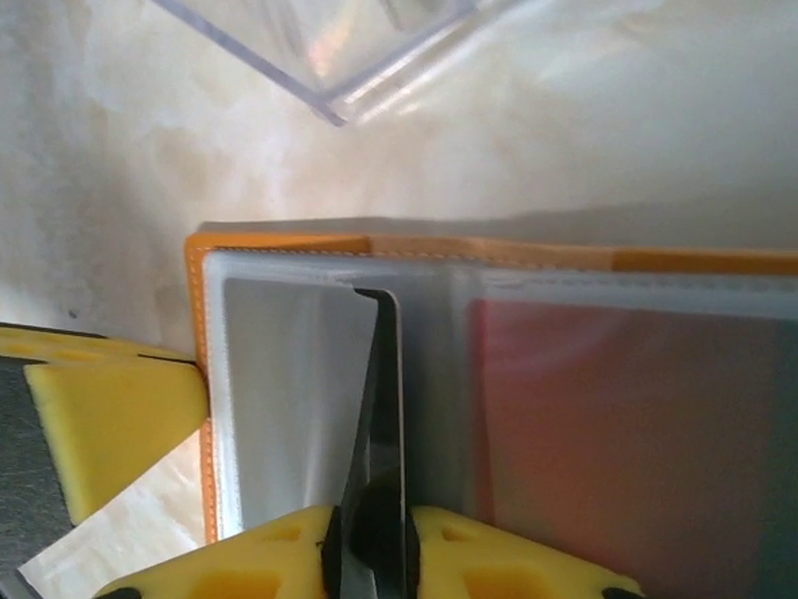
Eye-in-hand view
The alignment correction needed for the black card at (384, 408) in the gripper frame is 2 mm right and 22 mm up.
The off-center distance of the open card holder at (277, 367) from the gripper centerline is 21 mm left.
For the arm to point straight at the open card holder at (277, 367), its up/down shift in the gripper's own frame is 14 mm up.
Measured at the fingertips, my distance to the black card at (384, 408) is 23 mm.
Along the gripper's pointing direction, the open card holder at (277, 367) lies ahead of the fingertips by 33 mm.
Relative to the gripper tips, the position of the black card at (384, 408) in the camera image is higher.
